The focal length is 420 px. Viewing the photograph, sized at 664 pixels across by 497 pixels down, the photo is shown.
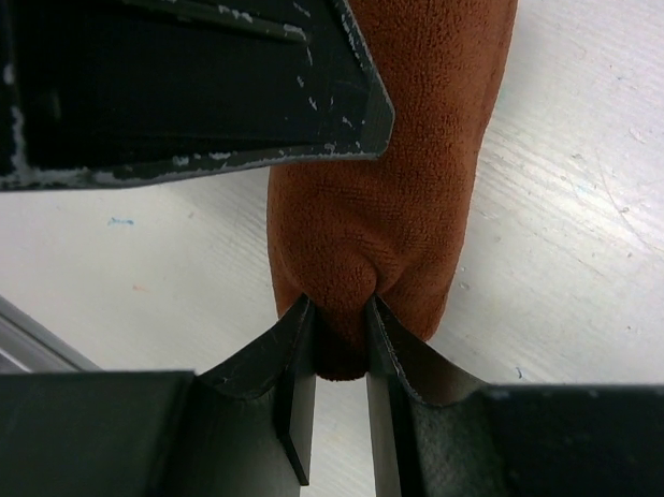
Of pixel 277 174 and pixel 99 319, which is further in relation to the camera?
pixel 99 319

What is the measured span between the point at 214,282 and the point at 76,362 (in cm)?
10.4

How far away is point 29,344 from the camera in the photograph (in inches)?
9.98

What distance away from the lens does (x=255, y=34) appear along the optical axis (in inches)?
2.78

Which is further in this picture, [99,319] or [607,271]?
[99,319]

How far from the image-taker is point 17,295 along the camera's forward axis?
0.25 m

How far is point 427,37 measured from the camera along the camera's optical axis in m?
0.12

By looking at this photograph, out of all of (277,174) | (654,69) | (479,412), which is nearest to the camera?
(479,412)

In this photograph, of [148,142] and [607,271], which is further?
[607,271]

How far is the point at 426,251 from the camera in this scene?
0.457 ft

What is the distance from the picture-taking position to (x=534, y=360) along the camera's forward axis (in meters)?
0.19

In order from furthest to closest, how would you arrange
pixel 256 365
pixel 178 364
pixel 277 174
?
pixel 178 364, pixel 277 174, pixel 256 365

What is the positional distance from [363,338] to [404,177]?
5.3 centimetres

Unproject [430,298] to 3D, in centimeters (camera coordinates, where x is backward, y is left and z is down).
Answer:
(-15.2, -3.6, 1.8)

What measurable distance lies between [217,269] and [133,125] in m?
0.16

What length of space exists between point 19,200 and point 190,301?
0.395ft

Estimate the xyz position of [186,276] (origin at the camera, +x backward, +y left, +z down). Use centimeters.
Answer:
(-22.4, 7.6, 1.5)

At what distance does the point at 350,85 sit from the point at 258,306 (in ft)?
0.48

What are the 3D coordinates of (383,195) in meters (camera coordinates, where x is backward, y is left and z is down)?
(-0.128, -0.015, -0.016)

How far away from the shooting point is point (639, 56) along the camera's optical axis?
0.542ft

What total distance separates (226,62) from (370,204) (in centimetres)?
6.8

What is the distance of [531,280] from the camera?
18.3 centimetres

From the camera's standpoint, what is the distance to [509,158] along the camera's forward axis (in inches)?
7.11
